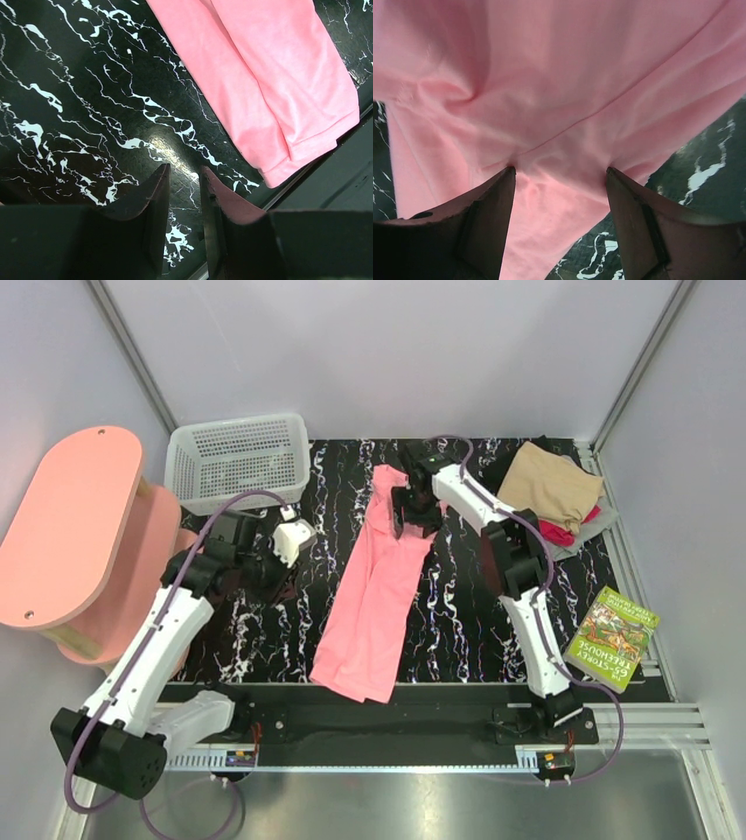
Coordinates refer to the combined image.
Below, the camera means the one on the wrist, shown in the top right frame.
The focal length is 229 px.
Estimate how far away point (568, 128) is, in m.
0.135
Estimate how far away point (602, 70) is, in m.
0.114
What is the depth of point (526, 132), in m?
0.137
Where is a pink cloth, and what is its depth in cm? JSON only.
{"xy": [559, 87], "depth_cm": 12.1}
